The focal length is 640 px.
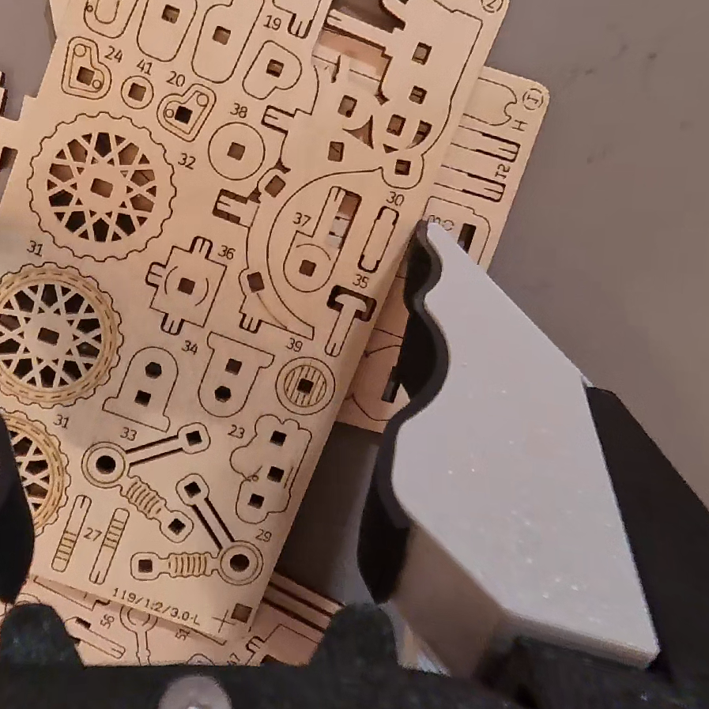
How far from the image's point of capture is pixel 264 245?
147 mm

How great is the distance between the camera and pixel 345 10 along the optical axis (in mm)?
139

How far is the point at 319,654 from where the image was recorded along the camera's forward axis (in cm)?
6.2

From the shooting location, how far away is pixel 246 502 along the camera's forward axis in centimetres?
16.3

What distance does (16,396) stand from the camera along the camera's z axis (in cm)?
14.2

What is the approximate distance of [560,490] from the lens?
0.083m

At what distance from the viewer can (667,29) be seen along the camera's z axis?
0.526ft
